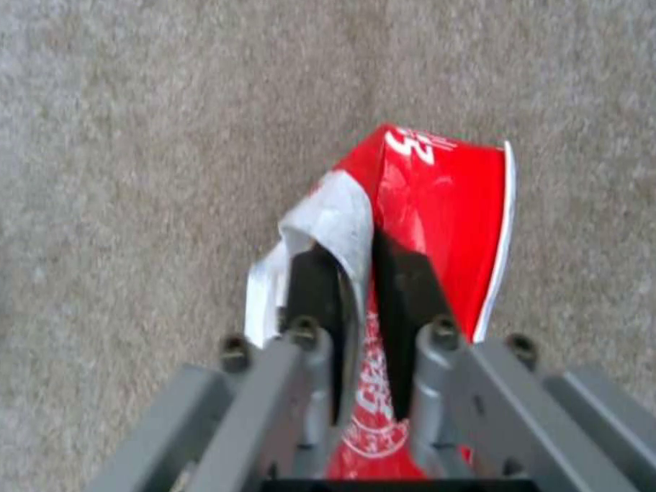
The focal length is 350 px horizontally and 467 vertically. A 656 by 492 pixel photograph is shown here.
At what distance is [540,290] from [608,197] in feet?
0.141

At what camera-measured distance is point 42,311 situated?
154 millimetres

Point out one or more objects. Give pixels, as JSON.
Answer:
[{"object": "crumpled red-white wrapper", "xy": [439, 208]}]

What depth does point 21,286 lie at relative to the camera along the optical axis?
0.506 feet

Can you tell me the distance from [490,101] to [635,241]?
0.079m

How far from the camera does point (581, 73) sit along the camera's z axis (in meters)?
0.156

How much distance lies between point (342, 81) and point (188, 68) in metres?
0.069

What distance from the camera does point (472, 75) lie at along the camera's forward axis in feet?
0.513

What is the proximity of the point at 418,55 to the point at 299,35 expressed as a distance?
5.3cm

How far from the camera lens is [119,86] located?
155 millimetres

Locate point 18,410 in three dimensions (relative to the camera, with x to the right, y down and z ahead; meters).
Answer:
(-0.138, 0.055, 0.154)

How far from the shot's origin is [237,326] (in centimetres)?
15.5

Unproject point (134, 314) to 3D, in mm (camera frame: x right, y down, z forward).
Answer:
(-86, 23, 154)

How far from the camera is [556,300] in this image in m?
0.155

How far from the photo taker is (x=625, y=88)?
15.6cm
